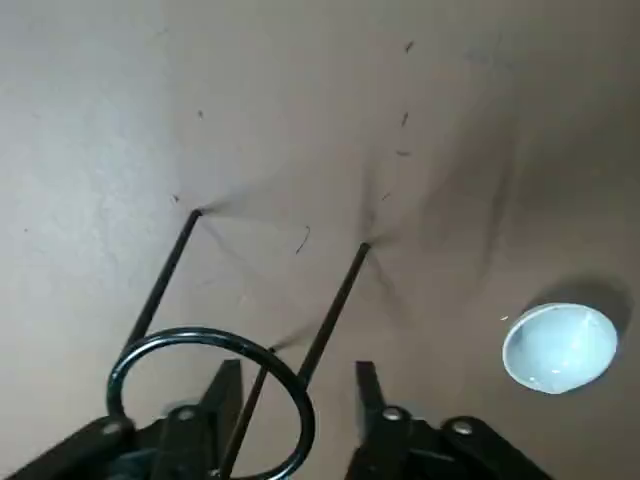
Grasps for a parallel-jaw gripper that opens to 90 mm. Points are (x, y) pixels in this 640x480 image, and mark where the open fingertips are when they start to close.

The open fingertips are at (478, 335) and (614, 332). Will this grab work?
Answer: Yes

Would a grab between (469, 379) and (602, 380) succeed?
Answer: No

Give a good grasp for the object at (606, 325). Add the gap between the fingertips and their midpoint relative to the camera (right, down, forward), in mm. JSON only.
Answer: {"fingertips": [[487, 365], [613, 299]], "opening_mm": 89, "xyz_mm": [150, 62, 255]}

